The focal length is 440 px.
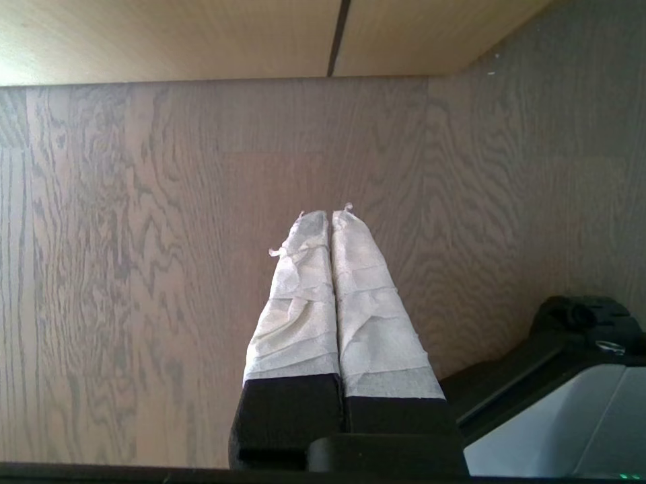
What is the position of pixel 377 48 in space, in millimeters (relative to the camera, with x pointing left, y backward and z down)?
(-50, -423, -184)

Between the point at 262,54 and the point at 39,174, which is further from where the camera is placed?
the point at 39,174

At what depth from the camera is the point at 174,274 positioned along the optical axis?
0.558m

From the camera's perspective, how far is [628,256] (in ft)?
1.947

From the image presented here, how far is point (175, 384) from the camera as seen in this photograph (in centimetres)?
57.6

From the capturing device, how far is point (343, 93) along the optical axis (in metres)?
0.547

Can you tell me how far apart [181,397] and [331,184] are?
0.351m

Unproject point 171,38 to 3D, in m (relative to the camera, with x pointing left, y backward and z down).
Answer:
(0.132, -0.374, -0.178)

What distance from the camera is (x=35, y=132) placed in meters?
0.527

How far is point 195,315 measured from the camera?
1.858 ft

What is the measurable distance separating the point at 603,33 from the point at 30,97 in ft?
2.322

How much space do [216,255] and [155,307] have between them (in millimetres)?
108

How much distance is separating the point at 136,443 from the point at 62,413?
0.110 metres

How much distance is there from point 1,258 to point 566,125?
74.5cm

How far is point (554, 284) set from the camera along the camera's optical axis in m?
0.593

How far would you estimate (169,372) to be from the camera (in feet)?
1.882

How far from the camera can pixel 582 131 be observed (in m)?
0.570

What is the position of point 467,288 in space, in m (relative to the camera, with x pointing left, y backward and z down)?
(-0.185, -0.587, 0.061)

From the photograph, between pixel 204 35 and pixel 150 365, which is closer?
pixel 204 35

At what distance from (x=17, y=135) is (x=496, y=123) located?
1.985 feet
